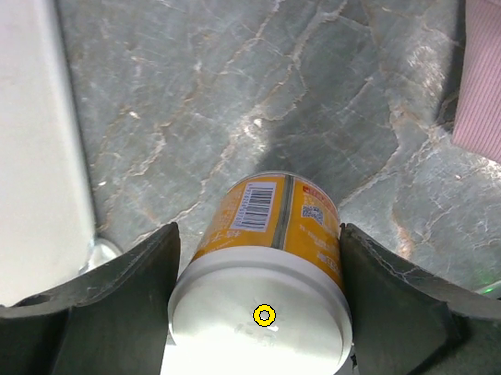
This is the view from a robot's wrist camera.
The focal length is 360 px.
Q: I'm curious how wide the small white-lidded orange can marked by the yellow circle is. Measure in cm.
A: about 5.8 centimeters
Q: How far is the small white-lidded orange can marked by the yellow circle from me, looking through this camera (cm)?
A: about 11.1 centimeters
